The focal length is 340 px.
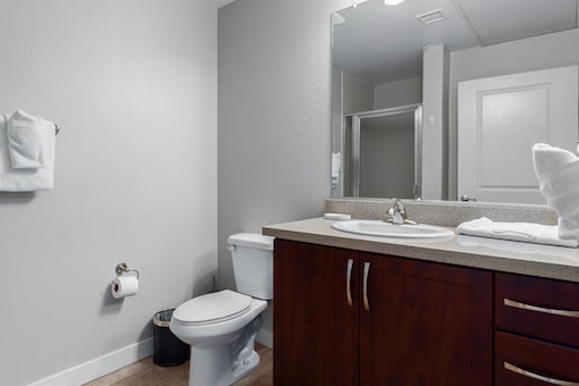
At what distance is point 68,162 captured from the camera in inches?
67.6

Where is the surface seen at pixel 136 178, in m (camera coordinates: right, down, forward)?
(-0.95, -0.09, 2.03)

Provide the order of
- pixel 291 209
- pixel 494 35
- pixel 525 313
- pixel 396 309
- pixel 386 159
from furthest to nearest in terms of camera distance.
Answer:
pixel 291 209, pixel 386 159, pixel 494 35, pixel 396 309, pixel 525 313

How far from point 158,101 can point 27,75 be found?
0.72 m

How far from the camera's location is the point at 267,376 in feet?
6.45

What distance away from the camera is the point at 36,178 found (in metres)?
1.52

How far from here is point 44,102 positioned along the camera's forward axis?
5.29ft

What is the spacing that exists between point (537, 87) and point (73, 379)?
259 cm

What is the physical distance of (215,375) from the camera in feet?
5.95

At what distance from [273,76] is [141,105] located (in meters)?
0.86

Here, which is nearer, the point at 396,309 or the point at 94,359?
the point at 396,309

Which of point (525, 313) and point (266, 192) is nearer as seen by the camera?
point (525, 313)

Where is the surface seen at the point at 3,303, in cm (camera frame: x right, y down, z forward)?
(-134, 52, 151)

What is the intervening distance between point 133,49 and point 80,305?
4.98 ft

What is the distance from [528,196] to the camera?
4.91 ft

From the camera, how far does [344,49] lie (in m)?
1.95

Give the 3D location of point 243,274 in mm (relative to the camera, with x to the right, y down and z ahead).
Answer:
(-289, 496, 2096)

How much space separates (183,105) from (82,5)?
2.60 ft

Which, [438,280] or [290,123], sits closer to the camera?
[438,280]

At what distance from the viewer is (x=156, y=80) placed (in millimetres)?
2105

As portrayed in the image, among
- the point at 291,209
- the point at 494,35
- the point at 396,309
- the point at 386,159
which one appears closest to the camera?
the point at 396,309

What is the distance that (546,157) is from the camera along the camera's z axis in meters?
0.98

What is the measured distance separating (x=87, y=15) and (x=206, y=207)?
1.40 m
